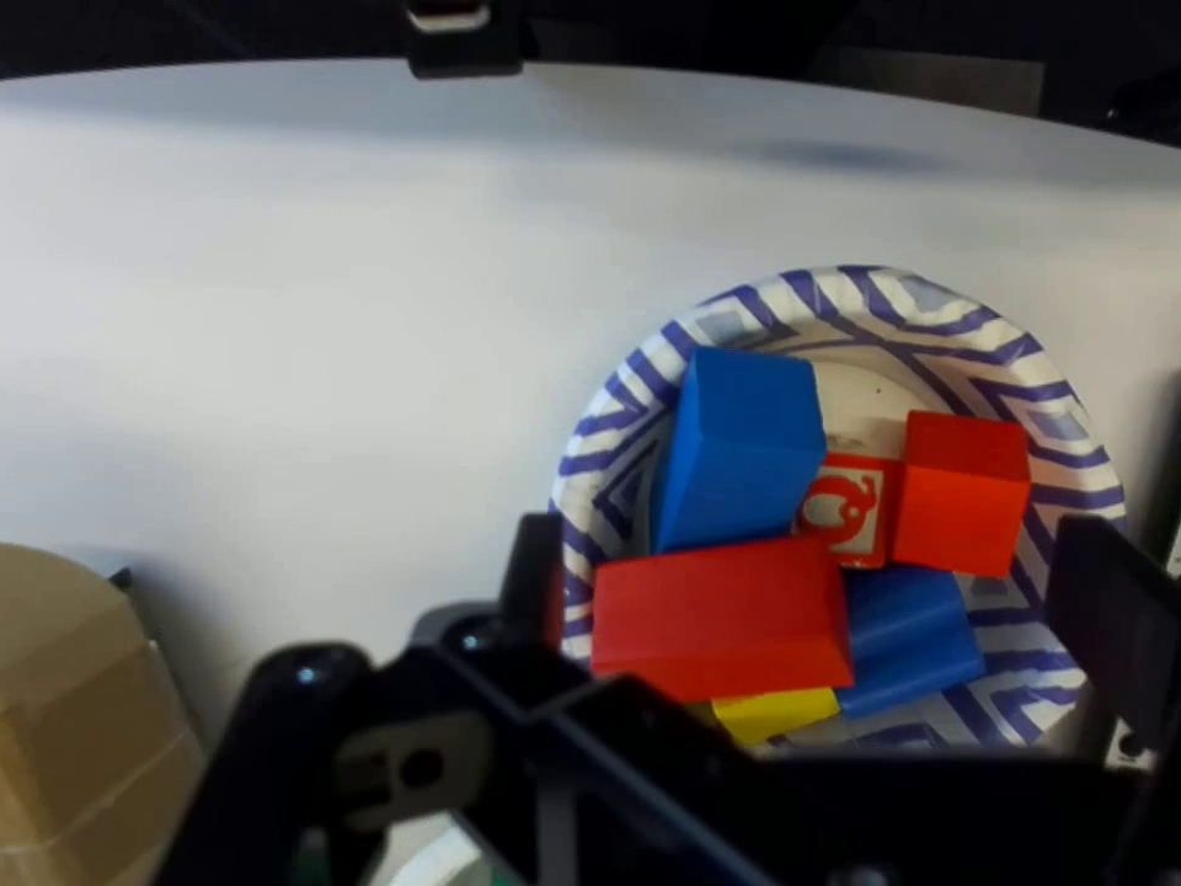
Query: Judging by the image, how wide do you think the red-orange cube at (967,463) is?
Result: 1.2 inches
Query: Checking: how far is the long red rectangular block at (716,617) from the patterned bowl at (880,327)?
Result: 3.4 inches
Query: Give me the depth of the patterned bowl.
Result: 9.2 inches
